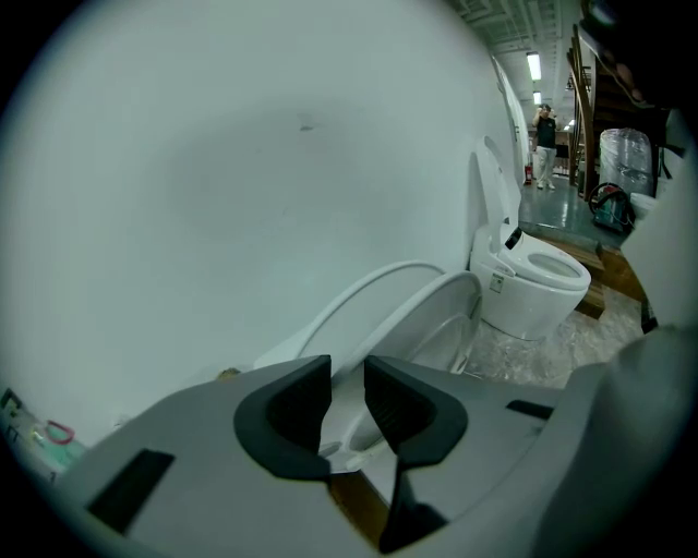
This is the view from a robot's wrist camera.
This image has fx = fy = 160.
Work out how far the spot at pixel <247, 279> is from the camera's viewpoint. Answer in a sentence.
The camera is separated from the spot at pixel <247, 279> by 30.1 cm.
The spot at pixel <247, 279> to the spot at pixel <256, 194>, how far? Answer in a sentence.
Taking depth into account, the spot at pixel <247, 279> and the spot at pixel <256, 194> are 16.7 cm apart.
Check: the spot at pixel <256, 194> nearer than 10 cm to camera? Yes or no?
No.
